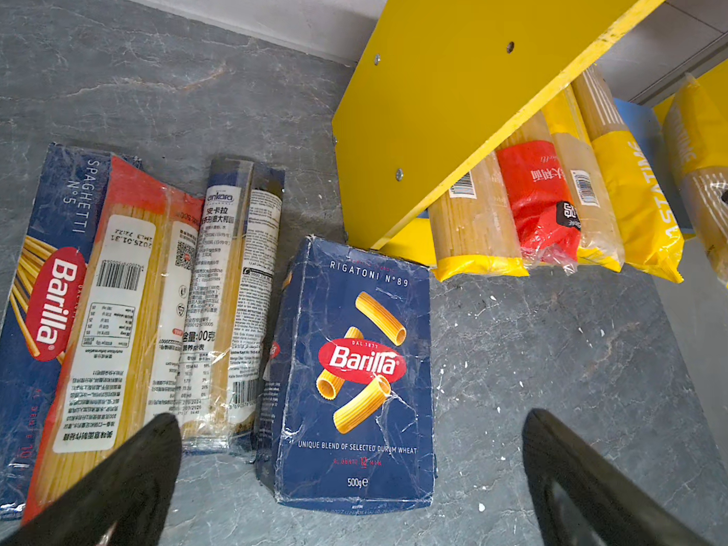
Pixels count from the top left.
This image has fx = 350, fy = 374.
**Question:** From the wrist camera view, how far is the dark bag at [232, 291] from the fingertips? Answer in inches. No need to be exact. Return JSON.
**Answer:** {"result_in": 10}

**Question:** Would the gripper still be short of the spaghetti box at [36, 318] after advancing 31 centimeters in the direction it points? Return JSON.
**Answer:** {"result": false}

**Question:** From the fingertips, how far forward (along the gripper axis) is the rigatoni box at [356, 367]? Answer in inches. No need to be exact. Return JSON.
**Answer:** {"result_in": 6}

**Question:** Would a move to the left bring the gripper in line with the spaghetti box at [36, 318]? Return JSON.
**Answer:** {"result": true}

